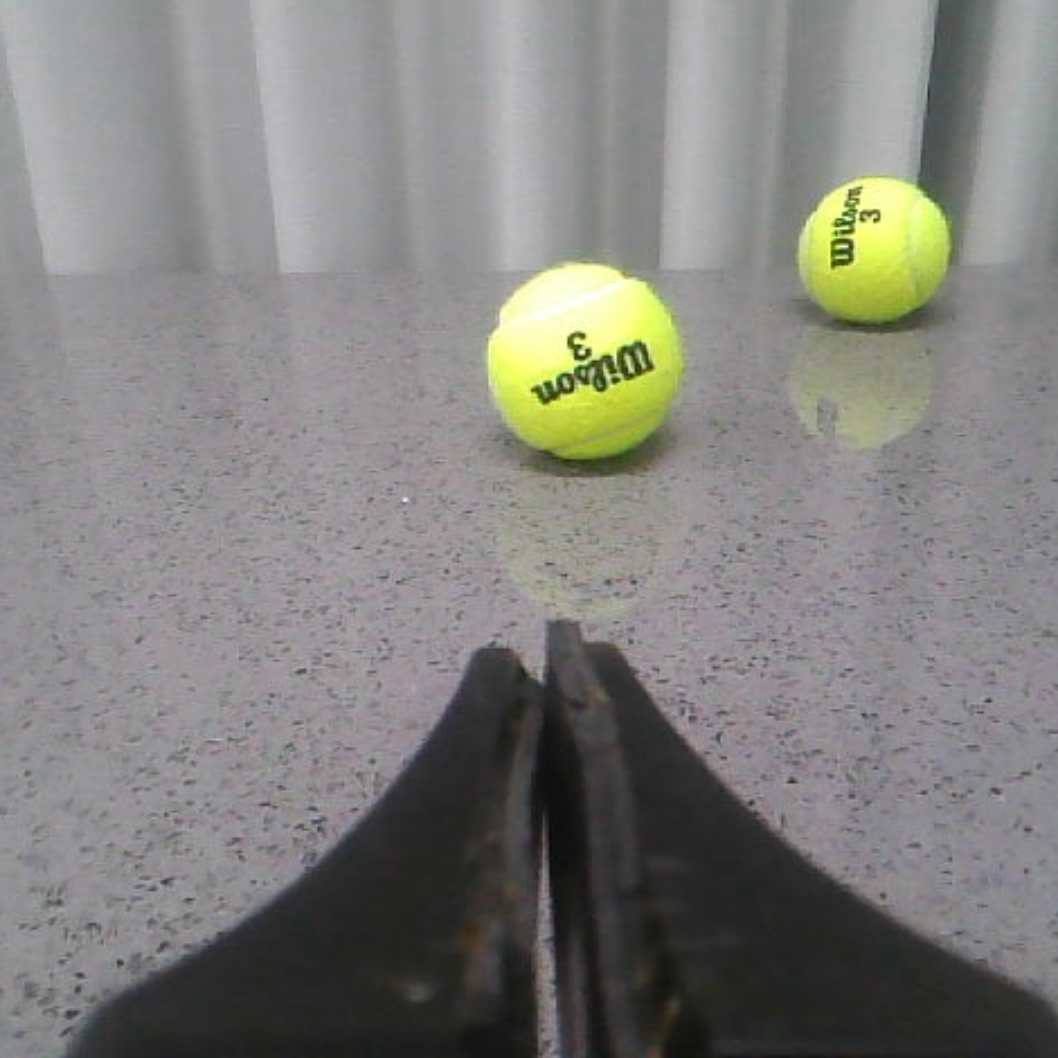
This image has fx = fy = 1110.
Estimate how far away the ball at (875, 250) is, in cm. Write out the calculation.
True size ≈ 6.6 cm
Edges: (798, 250), (948, 250)
Apparent size = 948 − 798 = 150 px
Distance from the camera = focal length × true size / apparent size = 1110 × 6.6 / 150 = 48.8 cm
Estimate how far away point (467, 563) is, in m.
0.320
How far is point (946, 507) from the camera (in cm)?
34.8
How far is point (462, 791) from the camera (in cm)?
8.2
